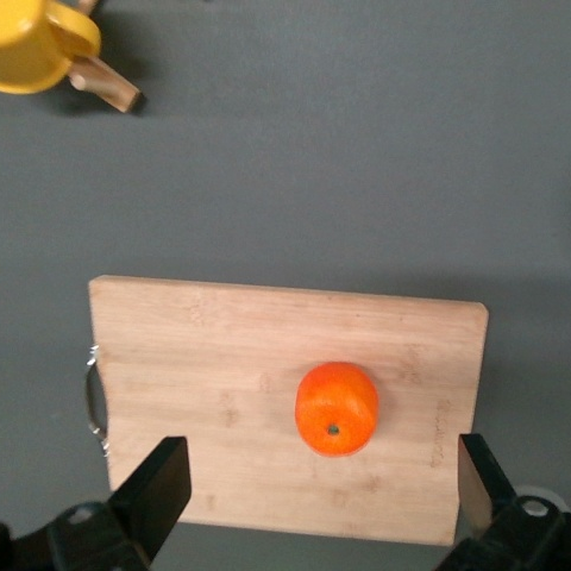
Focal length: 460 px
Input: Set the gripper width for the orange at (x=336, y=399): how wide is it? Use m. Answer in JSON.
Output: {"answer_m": 0.063}
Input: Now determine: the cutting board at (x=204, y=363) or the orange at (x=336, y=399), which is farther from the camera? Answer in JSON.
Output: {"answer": "cutting board"}
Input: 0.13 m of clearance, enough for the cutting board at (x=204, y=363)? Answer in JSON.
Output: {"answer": false}
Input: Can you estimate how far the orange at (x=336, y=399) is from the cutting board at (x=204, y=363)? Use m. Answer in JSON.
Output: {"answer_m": 0.131}
